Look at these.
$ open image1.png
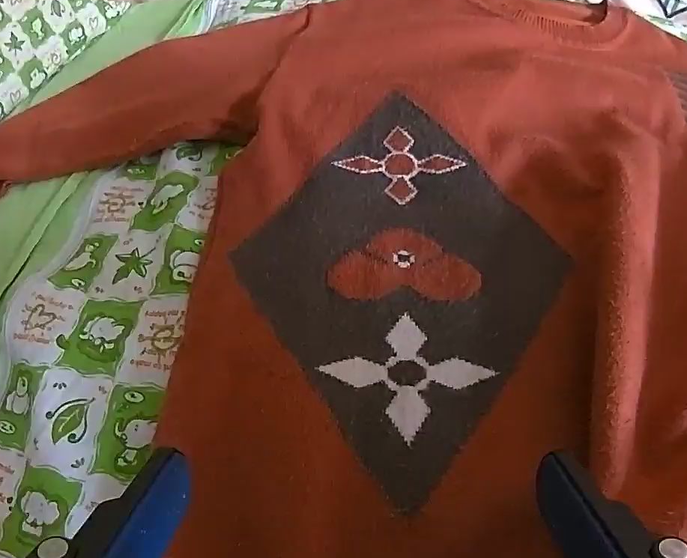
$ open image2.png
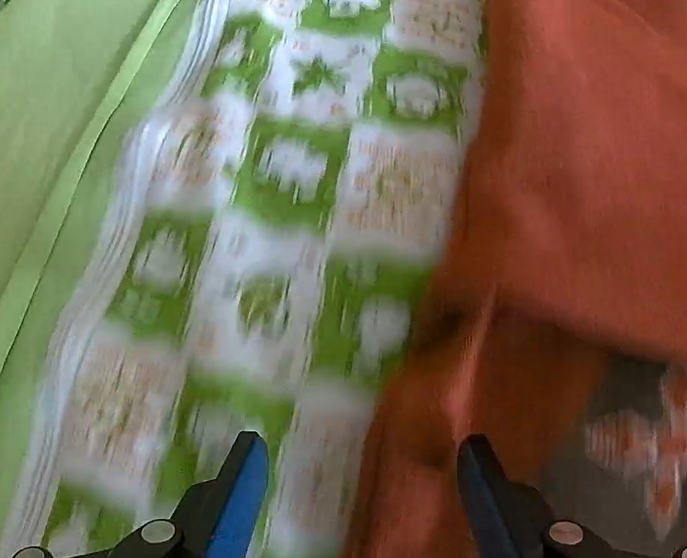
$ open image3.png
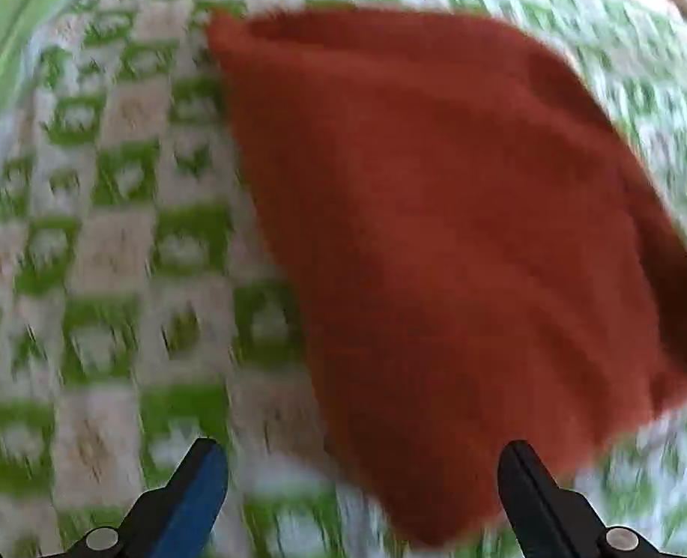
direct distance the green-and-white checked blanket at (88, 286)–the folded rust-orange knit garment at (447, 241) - 17 cm.
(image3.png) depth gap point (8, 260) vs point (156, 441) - 3 cm.
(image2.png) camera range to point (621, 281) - 13 cm.
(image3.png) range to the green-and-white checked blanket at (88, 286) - 20 cm.
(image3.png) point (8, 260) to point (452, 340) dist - 22 cm.
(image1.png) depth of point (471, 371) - 19 cm.
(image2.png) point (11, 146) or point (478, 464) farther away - Point (11, 146).
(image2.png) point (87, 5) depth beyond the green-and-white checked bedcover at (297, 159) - 4 cm.
